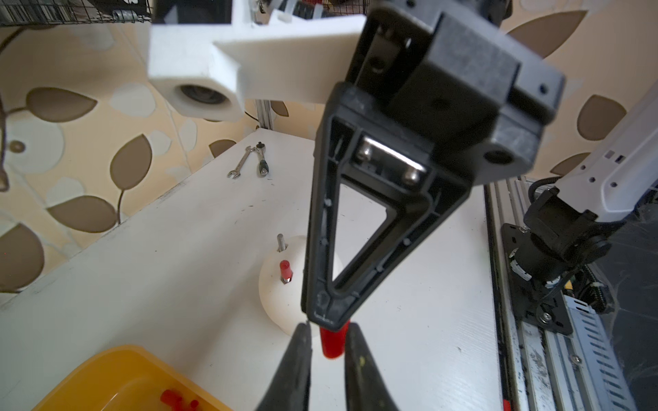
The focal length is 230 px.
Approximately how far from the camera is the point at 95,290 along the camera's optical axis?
372 mm

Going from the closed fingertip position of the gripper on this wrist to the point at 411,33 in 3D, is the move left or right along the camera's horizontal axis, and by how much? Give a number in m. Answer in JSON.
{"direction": "right", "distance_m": 0.025}

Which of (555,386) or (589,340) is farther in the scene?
(589,340)

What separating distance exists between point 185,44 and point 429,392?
383 millimetres

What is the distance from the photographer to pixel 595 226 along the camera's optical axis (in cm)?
29.1

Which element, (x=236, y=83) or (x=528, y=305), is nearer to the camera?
(x=236, y=83)

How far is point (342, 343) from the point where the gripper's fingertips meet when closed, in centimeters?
2.1

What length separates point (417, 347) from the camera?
1.043 ft

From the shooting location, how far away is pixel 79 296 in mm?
365

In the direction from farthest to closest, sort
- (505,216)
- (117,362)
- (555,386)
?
1. (505,216)
2. (555,386)
3. (117,362)

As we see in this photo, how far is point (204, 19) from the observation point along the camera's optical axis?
0.091m

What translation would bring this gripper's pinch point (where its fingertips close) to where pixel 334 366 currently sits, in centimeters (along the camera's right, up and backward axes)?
(0.8, -14.9, -20.6)

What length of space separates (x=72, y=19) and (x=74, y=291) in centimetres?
36.8

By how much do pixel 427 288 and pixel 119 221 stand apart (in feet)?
2.071

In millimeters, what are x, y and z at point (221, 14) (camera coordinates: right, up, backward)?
(-43, 72, -93)

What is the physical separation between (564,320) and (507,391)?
142 millimetres

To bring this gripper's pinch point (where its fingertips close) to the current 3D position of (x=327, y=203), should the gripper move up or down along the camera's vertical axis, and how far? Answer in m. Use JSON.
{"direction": "up", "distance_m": 0.051}

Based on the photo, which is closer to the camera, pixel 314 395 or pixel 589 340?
pixel 314 395

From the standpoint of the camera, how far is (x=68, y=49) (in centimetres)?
36.8

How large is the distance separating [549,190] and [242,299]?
487 mm

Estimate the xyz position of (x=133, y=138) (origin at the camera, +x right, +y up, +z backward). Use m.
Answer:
(-0.411, 0.130, -0.483)

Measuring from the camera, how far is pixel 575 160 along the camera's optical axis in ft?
1.785

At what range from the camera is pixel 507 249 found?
0.425 meters

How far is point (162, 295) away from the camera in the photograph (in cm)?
36.8

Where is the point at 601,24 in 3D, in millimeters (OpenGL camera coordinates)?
(498, 307, -418)

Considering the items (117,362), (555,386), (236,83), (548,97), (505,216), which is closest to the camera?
(548,97)

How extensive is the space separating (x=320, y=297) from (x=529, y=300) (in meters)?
0.425
